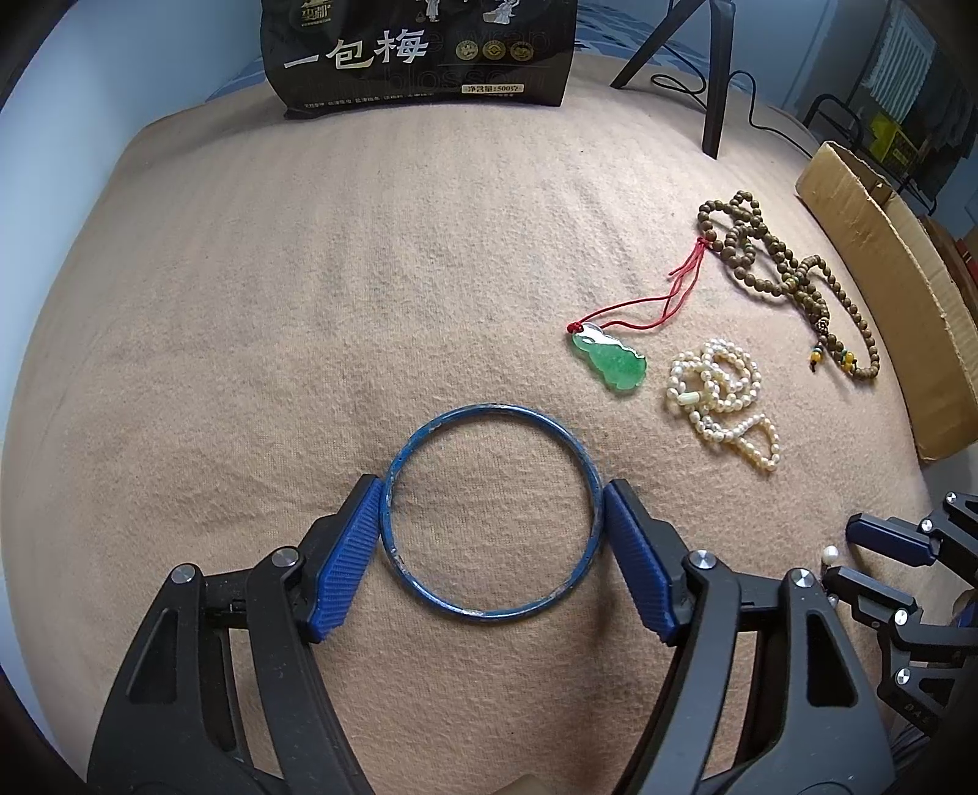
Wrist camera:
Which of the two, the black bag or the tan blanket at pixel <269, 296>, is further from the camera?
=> That's the black bag.
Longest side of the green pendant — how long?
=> 3.1 cm.
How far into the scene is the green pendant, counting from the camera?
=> Roughly 13.3 cm from the viewpoint.
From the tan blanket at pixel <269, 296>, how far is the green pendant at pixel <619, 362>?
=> Best guess: 14.7 cm.
